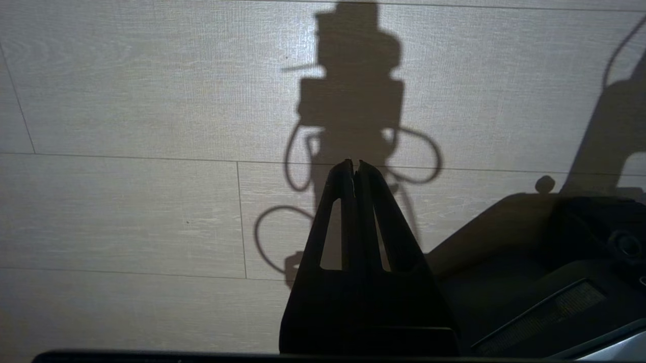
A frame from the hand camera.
1. How much farther off is the surface at <92, 177> than the surface at <544, 14>? Answer in centimetres. Return JSON.
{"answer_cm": 9.6}
2. What is the distance between the camera and the surface at <376, 134>? Answer in centimetres. Return JSON.
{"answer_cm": 43.3}
3. Let me check the distance from the surface at <92, 177> to the surface at <482, 301>. Answer in centimetres. Return JSON.
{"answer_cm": 55.6}
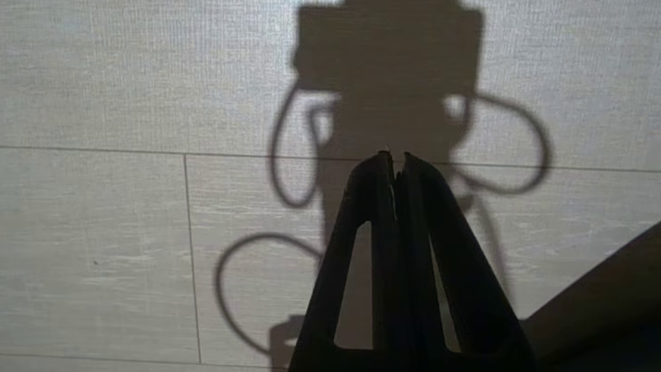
4. What is the distance between the camera and the surface at <143, 18>? Answer in centimetres. Return JSON.
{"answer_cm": 42.0}
5. Let me check the distance from the surface at <30, 12> to the surface at <186, 222>. Answer in centimetres. Return JSON.
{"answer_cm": 18.8}
